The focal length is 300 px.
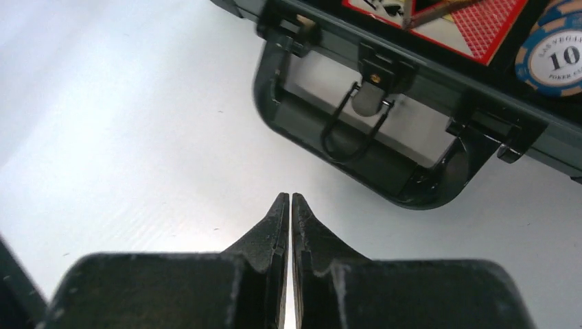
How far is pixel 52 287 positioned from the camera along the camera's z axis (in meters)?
0.21

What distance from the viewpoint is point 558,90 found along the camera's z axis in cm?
15.7

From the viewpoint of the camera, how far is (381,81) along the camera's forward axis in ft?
0.52

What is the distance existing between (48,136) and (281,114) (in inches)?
7.90

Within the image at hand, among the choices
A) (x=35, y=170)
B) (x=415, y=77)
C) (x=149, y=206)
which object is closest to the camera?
(x=415, y=77)

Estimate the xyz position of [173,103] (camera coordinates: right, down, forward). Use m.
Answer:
(-0.091, -0.046, 0.223)

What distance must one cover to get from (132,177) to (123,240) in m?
0.04

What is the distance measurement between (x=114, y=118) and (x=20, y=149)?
0.09 meters

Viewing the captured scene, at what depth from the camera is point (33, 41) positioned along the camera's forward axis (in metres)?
0.26

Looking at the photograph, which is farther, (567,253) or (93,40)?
(93,40)

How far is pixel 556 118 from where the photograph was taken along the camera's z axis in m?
0.12

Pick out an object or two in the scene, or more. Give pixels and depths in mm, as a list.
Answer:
- metal latch (374, 76): 158 mm
- handle (357, 171): 171 mm
- red card box (491, 25): 160 mm

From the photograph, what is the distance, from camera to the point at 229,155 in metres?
0.21

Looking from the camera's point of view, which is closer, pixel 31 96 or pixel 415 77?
pixel 415 77

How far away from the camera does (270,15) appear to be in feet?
0.56

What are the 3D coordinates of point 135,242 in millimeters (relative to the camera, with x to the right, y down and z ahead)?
(-111, 55, 207)

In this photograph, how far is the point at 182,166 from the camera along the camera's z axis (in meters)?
0.21

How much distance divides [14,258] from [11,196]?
0.160 feet
